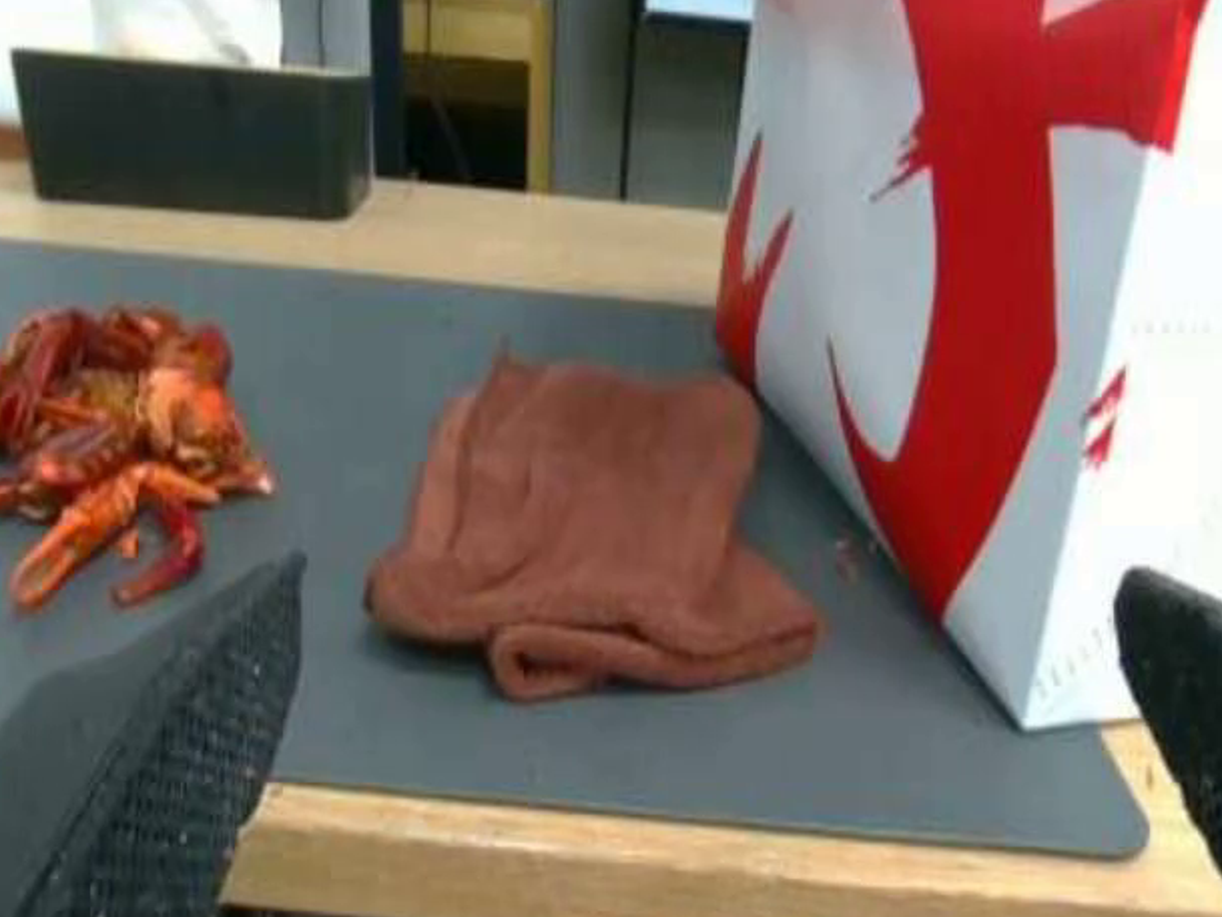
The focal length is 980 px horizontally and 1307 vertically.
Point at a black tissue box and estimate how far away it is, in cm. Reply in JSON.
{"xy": [121, 133], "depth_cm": 70.1}
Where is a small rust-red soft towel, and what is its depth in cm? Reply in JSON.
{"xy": [570, 544], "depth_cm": 32.6}
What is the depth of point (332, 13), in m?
1.223
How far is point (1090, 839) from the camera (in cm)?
26.5
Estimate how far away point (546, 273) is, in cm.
64.9
